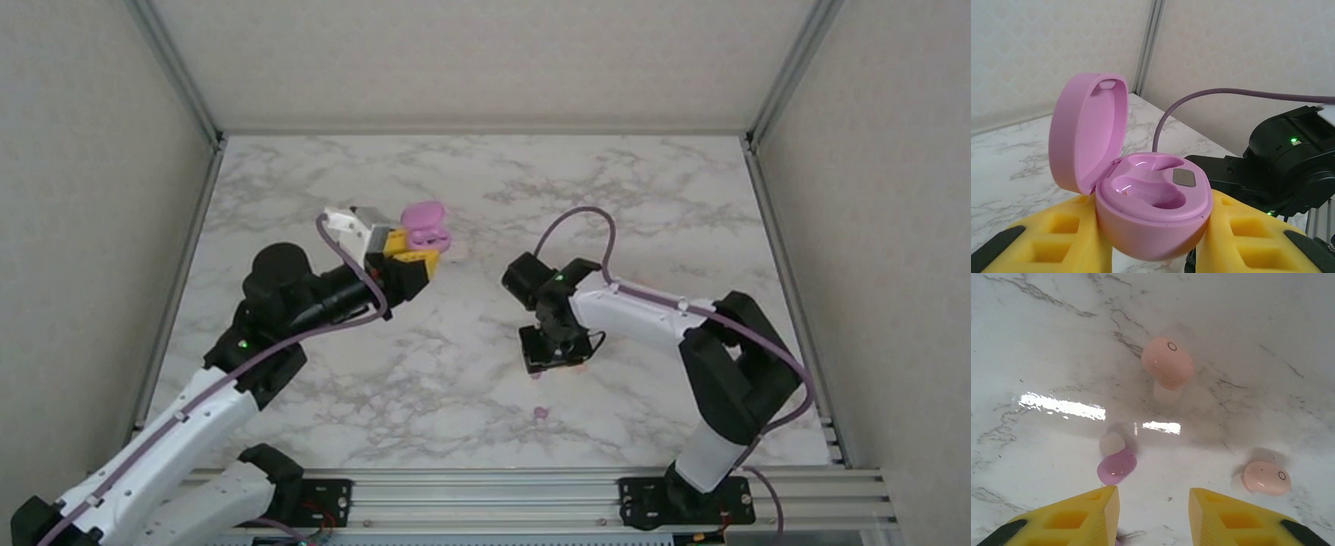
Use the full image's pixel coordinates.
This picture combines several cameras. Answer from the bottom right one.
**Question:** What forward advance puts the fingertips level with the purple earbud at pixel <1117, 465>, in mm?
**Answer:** Close to 21 mm.

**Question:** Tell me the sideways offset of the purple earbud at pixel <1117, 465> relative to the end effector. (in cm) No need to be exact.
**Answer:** 2 cm to the left.

